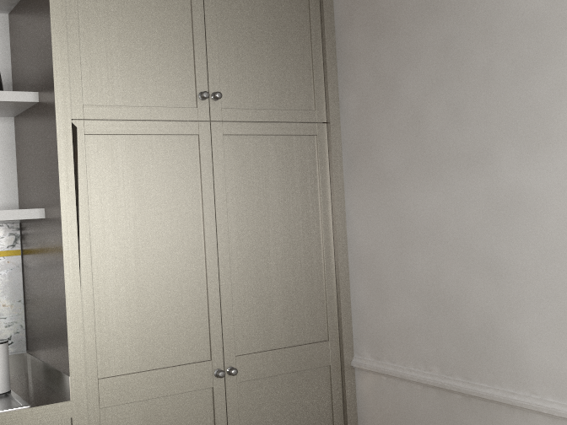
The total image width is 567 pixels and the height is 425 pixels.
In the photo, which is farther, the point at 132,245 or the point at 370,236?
the point at 370,236

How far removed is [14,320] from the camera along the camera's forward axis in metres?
2.62

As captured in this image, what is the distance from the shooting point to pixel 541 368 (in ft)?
6.76

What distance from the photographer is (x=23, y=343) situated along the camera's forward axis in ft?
8.63

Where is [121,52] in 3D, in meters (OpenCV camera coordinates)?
(-0.51, -0.51, 2.34)

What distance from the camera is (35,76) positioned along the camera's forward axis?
7.79 feet

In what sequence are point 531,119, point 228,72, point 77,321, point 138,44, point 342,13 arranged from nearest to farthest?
point 531,119, point 77,321, point 138,44, point 228,72, point 342,13

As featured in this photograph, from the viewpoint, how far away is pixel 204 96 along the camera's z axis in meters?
2.45

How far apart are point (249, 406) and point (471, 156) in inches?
43.9

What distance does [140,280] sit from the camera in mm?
2357

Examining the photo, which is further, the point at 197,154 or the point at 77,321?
the point at 197,154

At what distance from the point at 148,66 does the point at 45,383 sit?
1094mm

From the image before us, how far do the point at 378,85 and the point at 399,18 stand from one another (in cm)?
24

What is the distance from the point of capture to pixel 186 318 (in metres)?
2.44

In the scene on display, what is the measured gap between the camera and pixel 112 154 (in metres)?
2.32

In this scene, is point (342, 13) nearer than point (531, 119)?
No

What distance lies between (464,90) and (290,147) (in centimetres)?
68

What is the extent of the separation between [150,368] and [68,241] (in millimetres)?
489

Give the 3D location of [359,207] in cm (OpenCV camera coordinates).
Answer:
(27, -2, 269)

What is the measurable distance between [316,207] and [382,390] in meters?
0.69

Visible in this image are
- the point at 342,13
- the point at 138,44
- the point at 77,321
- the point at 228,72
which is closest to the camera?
the point at 77,321

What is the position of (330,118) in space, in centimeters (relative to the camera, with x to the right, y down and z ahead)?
(17, -34, 274)

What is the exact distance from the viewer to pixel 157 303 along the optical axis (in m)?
2.39
